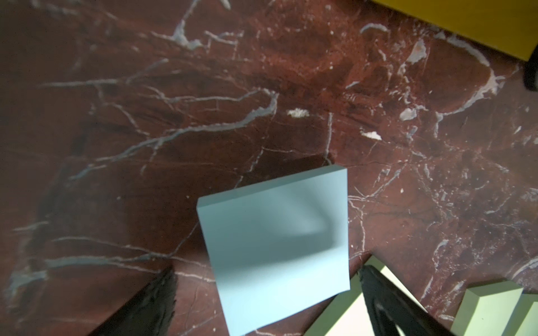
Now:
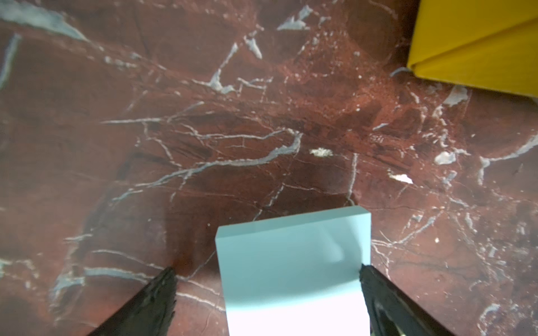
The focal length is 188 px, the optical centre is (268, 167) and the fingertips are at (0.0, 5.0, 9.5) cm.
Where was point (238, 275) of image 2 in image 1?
[226, 245]
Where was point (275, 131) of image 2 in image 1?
[250, 92]
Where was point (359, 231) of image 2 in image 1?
[336, 188]
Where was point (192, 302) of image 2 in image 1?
[178, 278]
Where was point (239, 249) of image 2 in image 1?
[224, 218]
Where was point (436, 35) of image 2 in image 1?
out of view
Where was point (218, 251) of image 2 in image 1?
[200, 223]
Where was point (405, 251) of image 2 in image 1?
[376, 203]
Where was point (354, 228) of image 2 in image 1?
[332, 185]
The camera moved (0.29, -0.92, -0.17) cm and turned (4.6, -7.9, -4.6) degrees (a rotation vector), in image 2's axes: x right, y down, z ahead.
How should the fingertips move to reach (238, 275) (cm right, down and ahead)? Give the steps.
Same point in image 1: (226, 245)
Lens distortion: small, but non-square pixels can throw off triangulation
Estimated depth ≈ 8.8 cm
Right of the camera ≈ -1.4 cm
Down from the camera ≈ 4.7 cm
Offset = (right, down, depth) − fingertips = (-1.4, 4.7, 8.8) − (0.0, 5.0, 9.5) = (-1.4, -0.3, -0.7) cm
Would the fingertips close on that exact spot? yes
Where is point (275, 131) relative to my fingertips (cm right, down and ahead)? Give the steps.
Same point in image 1: (250, 92)
Lens distortion: small, but non-square pixels can throw off triangulation
Estimated depth ≈ 9.1 cm
Right of the camera ≈ 0.4 cm
Down from the camera ≈ -1.6 cm
Offset = (right, down, depth) − fingertips = (0.4, -1.6, 9.1) − (0.0, 5.0, 9.5) = (0.4, -6.6, -0.4) cm
Would the fingertips close on that exact spot? no
